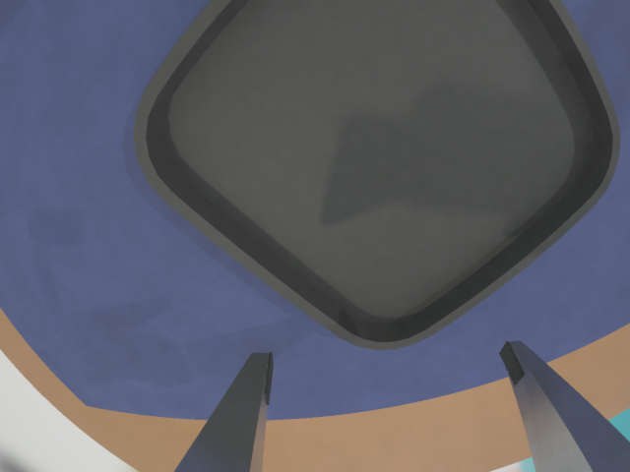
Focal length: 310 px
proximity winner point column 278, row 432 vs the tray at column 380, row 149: tray at column 380, row 149
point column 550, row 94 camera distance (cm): 11.9
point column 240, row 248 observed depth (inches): 6.1
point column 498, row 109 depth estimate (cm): 12.8
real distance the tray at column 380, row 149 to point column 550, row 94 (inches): 4.0
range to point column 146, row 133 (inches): 5.0
